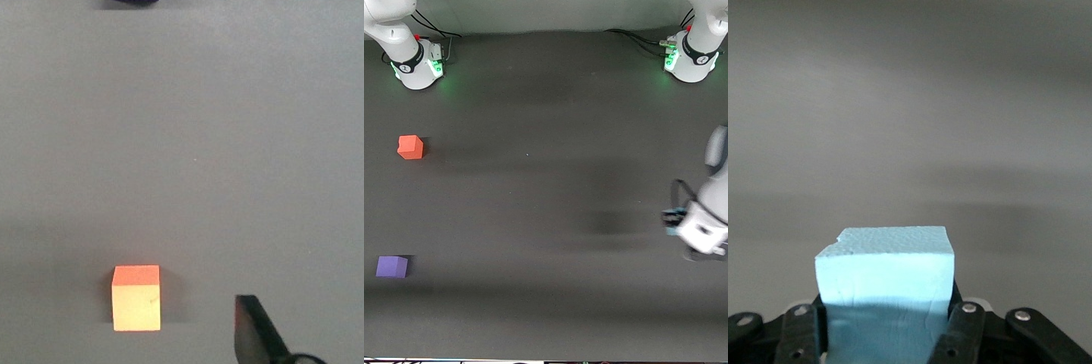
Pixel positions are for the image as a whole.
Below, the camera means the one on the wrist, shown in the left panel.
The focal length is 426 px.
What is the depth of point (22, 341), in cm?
61.4
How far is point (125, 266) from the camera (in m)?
0.585
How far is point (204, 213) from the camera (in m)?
0.572
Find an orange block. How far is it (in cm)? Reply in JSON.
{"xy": [136, 300], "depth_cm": 53.3}
